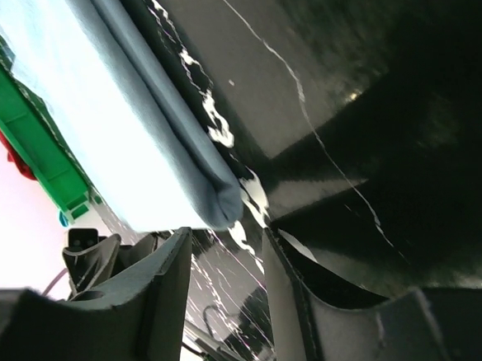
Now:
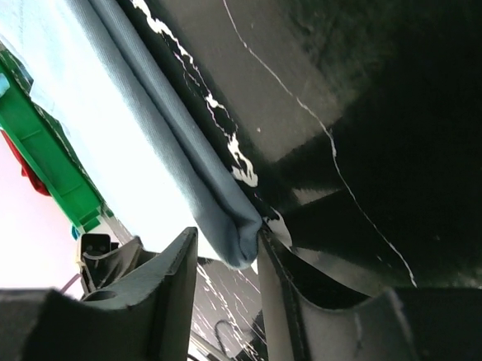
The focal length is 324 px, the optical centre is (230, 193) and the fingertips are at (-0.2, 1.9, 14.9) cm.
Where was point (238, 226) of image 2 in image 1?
[217, 190]
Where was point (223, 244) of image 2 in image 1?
[205, 207]
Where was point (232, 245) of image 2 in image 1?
[213, 207]
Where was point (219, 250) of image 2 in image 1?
[202, 213]
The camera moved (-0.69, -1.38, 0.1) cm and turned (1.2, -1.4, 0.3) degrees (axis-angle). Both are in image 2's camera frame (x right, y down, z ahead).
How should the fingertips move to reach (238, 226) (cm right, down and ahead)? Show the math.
In image 1: (217, 190)
Lens distortion: small
With the camera's turn undone = (217, 190) rotated by (-1.2, 1.4, -0.3) degrees = (225, 197)
Shift in y = 197 − 226 = -29 px
Pixels from centre = 197 − 193 = 4 px
Depth = (focal length × move down − pixels from centre × move ahead) ÷ shift = (324 × (-1.38) − 4 × 0.1) ÷ (-29) = (-447.12 − 0.4) ÷ (-29) = -447.52 ÷ (-29) = 15.4 cm
Right of the camera = (x − centre x) × depth ÷ focal length = (238 − 230) × 15.4 ÷ 324 = 0.4 cm
Down from the camera = (y − centre y) × depth ÷ focal length = (226 − 193) × 15.4 ÷ 324 = 1.6 cm
Offset = (right, down, depth) − fingertips = (0.4, 1.6, 15.4) − (-0.2, 1.9, 14.9) = (0.6, -0.3, 0.5) cm
If I closed now, would that point be between the fingertips? maybe
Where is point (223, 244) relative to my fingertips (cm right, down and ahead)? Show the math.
In image 1: (205, 207)
Lens distortion: small
With the camera's turn undone = (205, 207) rotated by (-1.2, 1.4, -0.3) degrees = (213, 214)
Shift in y = 214 − 244 = -30 px
Pixels from centre = 214 − 193 = 21 px
Depth = (focal length × move down − pixels from centre × move ahead) ÷ shift = (324 × (-1.38) − 21 × 0.1) ÷ (-30) = (-447.12 − 2.1) ÷ (-30) = -449.22 ÷ (-30) = 15.0 cm
Right of the camera = (x − centre x) × depth ÷ focal length = (223 − 230) × 15.0 ÷ 324 = -0.3 cm
Down from the camera = (y − centre y) × depth ÷ focal length = (244 − 193) × 15.0 ÷ 324 = 2.4 cm
Offset = (right, down, depth) − fingertips = (-0.3, 2.4, 15.0) − (-0.2, 1.9, 14.9) = (-0.1, 0.5, 0.1) cm
If I closed now, would that point be between the fingertips? yes
